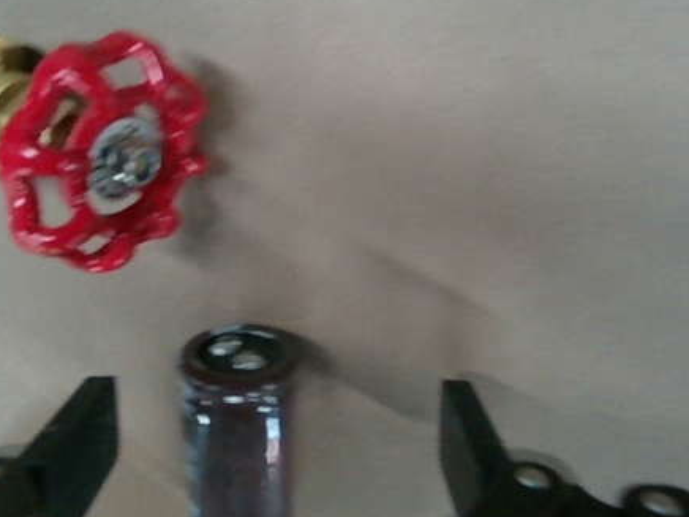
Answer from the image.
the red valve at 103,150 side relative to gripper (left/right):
left
